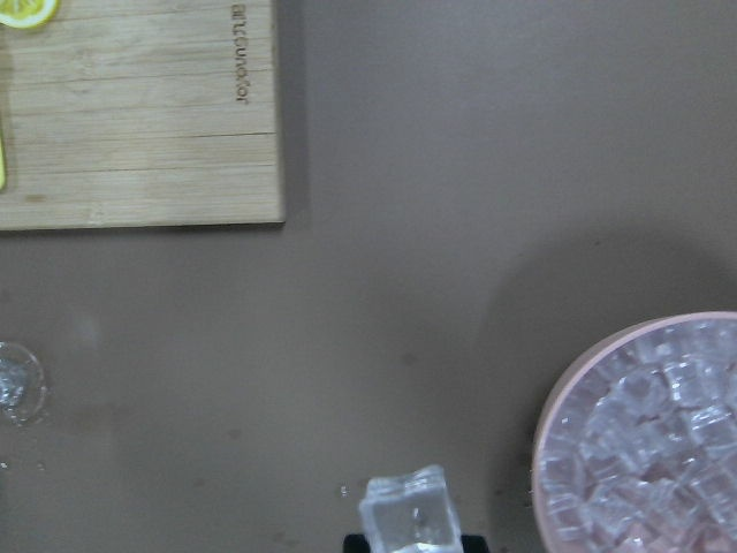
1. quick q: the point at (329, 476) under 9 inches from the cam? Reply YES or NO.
NO
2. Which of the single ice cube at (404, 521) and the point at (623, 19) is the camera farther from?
the point at (623, 19)
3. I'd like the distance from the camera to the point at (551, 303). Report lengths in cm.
38.7 centimeters
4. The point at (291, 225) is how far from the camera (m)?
0.405 meters
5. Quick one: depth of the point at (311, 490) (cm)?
41.9 centimeters
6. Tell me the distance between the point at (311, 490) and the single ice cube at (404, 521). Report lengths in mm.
296 millimeters
